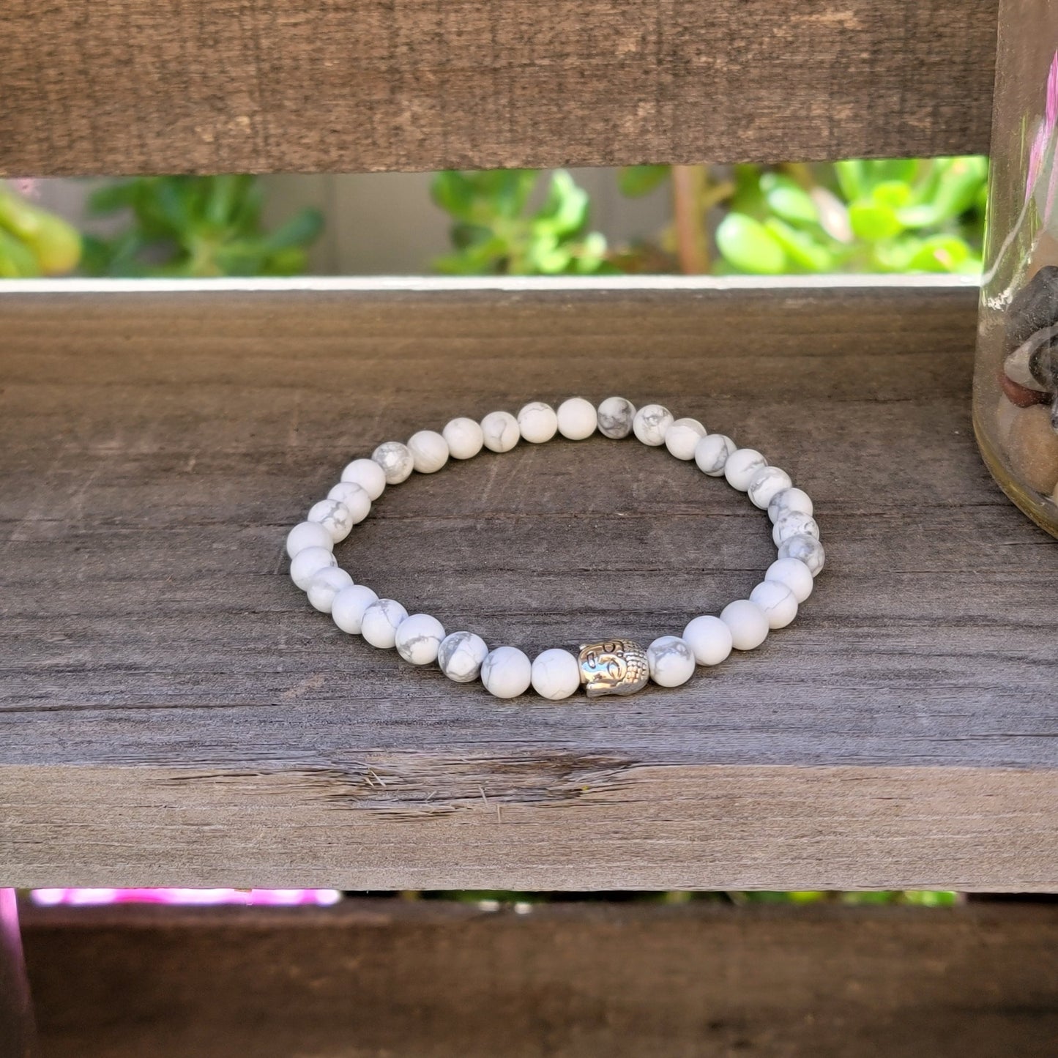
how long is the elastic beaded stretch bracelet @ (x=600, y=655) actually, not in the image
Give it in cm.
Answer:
7.7 centimeters
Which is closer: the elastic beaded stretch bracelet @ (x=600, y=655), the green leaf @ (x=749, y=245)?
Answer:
The elastic beaded stretch bracelet
